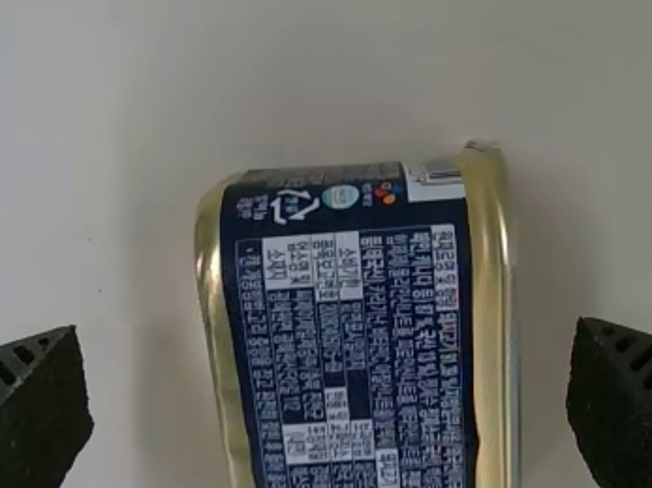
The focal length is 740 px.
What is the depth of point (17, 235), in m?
0.159
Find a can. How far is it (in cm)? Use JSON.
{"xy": [357, 280], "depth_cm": 11.5}
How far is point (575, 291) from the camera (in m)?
0.173
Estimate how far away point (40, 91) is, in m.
0.150
